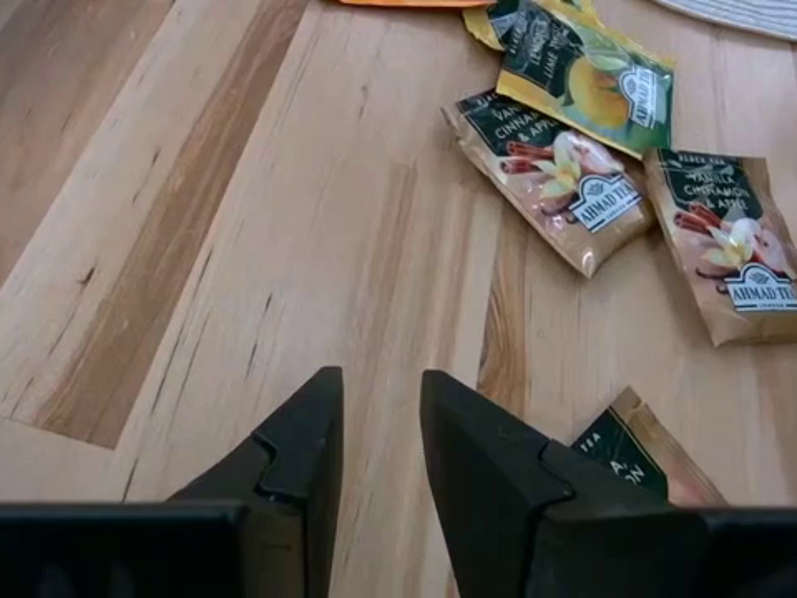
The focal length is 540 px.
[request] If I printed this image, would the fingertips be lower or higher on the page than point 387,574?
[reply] Higher.
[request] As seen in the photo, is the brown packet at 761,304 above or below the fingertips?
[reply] Above.
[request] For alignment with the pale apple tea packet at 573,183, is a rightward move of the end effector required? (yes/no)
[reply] Yes.
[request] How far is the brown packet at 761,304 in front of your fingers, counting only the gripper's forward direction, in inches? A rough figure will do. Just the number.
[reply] 3
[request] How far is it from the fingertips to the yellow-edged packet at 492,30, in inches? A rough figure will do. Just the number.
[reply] 7
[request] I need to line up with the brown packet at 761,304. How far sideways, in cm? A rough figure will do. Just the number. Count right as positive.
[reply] 13
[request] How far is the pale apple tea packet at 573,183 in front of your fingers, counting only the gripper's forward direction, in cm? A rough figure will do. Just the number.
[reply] 9
